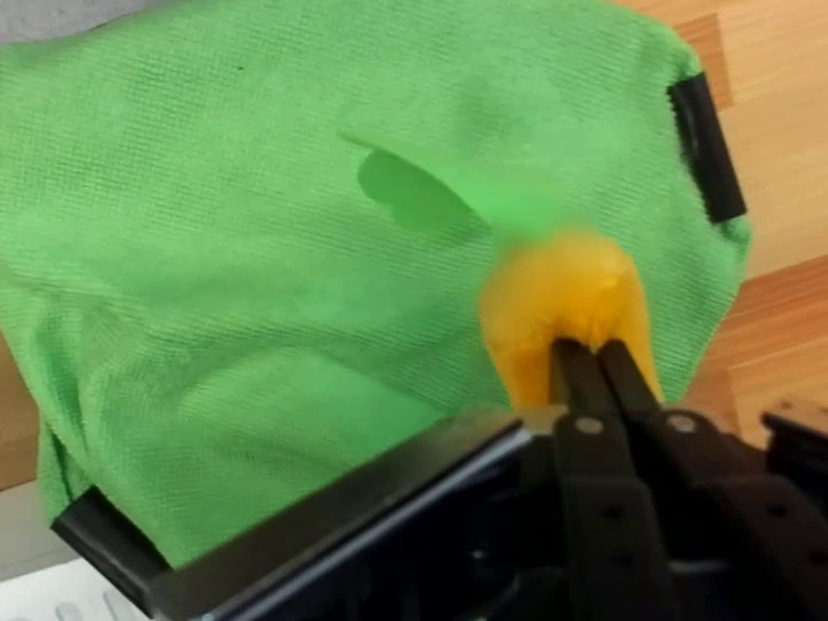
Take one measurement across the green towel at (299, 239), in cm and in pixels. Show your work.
Actual span ≈ 23.5 cm
Endpoints: (4, 334), (674, 119)
Apparent span = √((674 - 4)² + (334 - 119)²) = 704 px
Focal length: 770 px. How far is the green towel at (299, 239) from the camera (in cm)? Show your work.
Depth = focal length × actual span / apparent span = 770 × 23.5 / 704 = 25.7 cm
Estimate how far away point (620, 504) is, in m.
0.097
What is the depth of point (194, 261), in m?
0.254
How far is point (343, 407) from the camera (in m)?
0.263
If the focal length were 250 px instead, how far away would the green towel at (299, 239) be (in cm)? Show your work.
Depth = focal length × actual span / apparent span = 250 × 23.5 / 704 = 8.3 cm
